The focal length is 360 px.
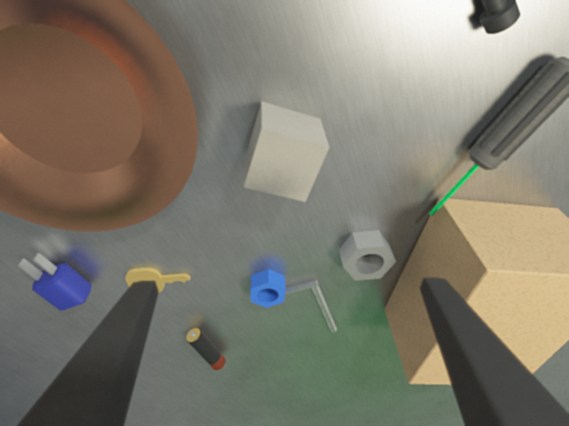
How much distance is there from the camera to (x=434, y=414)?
45.0cm

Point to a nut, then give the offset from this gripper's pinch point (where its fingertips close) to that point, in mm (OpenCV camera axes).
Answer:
(368, 263), offset (60, 13, 144)

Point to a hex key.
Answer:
[318,296]

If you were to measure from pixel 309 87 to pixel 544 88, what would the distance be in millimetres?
118

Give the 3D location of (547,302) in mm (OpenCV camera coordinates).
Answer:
(151, 51, 209)

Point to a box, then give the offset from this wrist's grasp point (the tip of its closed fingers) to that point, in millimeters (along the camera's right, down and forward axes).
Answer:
(492, 277), offset (108, 10, 69)

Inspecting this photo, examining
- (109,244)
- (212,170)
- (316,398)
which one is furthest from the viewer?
(316,398)

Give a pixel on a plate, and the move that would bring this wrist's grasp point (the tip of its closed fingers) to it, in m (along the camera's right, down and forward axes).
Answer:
[90,115], offset (-0.104, -0.076, 0.067)

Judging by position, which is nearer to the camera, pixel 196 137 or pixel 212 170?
pixel 196 137

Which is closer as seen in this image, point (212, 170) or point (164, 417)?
point (212, 170)

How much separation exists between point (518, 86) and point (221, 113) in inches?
6.39

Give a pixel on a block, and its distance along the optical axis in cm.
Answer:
(284, 153), 17.7 cm

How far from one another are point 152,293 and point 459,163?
0.195 metres

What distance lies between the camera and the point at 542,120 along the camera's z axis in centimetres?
19.0

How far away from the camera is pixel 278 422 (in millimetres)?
443

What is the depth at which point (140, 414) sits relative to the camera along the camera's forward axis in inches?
16.11

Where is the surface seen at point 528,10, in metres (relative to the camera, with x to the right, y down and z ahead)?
(0.117, -0.098, 0.174)

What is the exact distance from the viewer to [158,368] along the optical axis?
1.159 ft

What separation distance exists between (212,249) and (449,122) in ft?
0.572

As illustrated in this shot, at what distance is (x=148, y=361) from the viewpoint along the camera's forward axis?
1.130 ft

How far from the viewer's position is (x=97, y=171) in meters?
0.211

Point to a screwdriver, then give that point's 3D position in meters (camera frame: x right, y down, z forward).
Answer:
(518,120), at (0.124, -0.049, 0.192)

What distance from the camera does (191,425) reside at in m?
0.434
